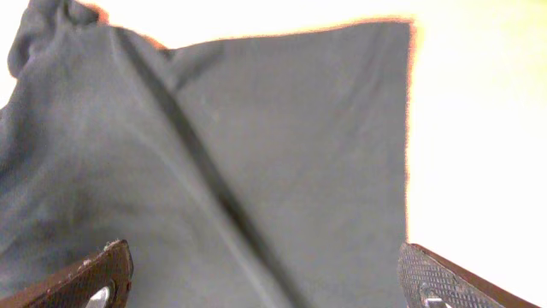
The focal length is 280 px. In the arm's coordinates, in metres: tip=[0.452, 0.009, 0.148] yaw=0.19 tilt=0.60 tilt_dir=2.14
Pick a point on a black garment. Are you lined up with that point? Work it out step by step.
Black garment: at (211, 151)
Going straight down, the gripper lands at: (314, 213)
Gap right in the image: about -0.103 m
Gap up in the image: about 0.058 m
Image right, in the arm's axes = (cos(yaw), sin(yaw)) = (cos(0.19), sin(0.19)) = (0.982, 0.189)
Image up, in the arm's axes = (-sin(yaw), cos(yaw)) = (-0.189, 0.982)
Move = gap right * image right + gap up * image up = -0.103 * (0.982, 0.189) + 0.058 * (-0.189, 0.982) = (-0.112, 0.037) m
New position = tip + move = (0.452, 0.009) + (-0.112, 0.037) = (0.340, 0.046) m
Length of the move = sqrt((-0.112)^2 + 0.037^2) = 0.118 m
Lined up (within 0.02 m)? 0.118 >= 0.02, so no
